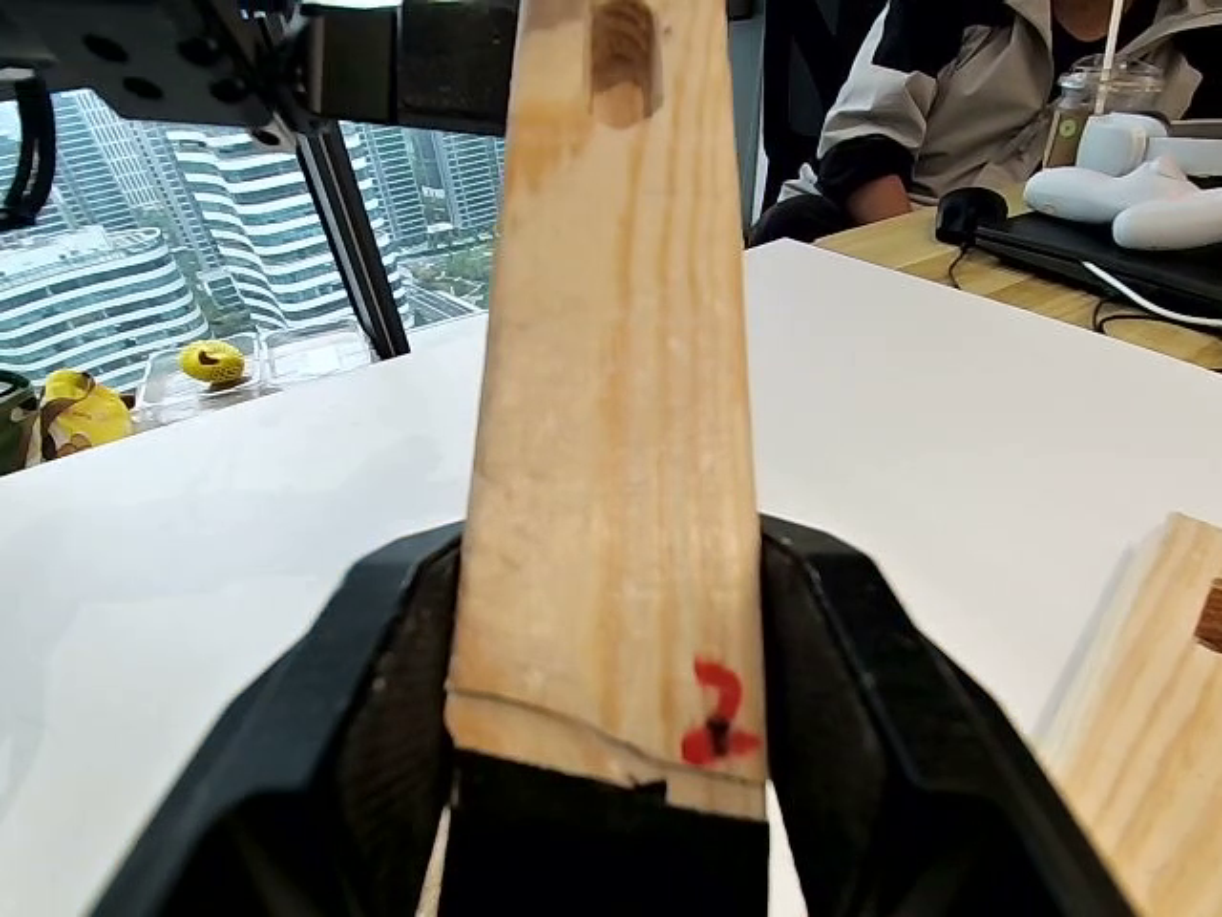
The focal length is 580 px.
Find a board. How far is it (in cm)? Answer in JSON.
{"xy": [608, 658], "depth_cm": 7.1}
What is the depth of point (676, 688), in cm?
6.9
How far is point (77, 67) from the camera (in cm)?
10.1
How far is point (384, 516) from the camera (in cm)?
29.6
